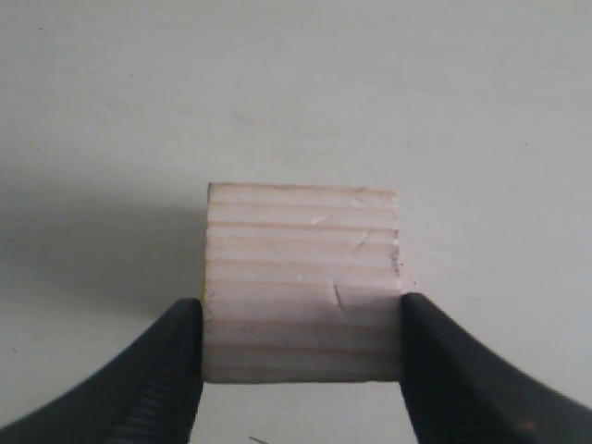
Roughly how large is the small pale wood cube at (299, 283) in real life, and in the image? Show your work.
Physical size ≈ 4.6 cm
Opposite edges: (204, 283), (399, 283)
Apparent size = 399 − 204 = 195 px
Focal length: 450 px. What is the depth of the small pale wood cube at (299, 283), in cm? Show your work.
Depth = focal length × physical size / apparent size = 450 × 4.6 / 195 = 10.6 cm
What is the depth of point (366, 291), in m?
0.107
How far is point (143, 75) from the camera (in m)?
0.323
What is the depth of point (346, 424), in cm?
29.1
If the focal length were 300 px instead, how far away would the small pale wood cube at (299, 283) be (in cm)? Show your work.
Depth = focal length × physical size / apparent size = 300 × 4.6 / 195 = 7.1 cm
